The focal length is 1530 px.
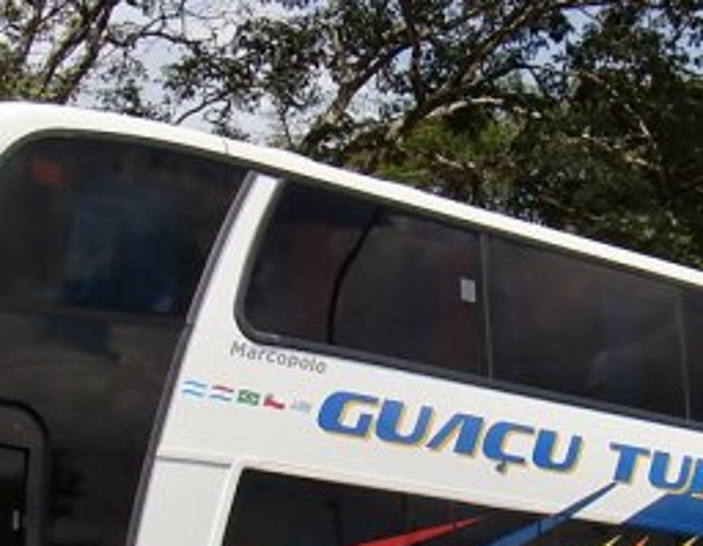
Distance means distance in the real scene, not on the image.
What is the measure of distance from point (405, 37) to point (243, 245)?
1109 cm

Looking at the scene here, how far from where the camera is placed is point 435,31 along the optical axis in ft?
61.0

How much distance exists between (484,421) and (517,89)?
36.1 ft

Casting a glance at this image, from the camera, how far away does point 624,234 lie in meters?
16.2

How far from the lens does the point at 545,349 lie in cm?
906

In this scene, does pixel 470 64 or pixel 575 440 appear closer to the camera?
pixel 575 440

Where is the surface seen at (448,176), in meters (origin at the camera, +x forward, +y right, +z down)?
(18.54, 1.17, -1.14)

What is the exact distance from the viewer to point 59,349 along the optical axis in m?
7.22

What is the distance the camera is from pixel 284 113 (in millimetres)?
19554

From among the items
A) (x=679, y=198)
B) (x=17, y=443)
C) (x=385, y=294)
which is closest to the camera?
(x=17, y=443)

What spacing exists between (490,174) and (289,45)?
3.18m

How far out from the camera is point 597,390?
9.23 meters

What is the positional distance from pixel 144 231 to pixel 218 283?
0.45 metres

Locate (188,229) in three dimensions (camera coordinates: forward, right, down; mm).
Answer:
(7809, -816, -214)

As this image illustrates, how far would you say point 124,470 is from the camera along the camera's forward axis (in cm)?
724

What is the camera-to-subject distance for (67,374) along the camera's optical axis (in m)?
7.20

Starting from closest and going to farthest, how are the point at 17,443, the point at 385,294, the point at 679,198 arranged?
the point at 17,443 < the point at 385,294 < the point at 679,198

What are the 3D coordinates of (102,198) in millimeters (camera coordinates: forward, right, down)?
(7592, -1202, -352)

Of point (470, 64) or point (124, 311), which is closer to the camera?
point (124, 311)

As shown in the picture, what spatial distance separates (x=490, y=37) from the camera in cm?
1839

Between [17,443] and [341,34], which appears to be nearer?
[17,443]

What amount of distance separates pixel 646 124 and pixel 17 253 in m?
12.0

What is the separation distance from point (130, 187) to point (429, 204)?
192 cm
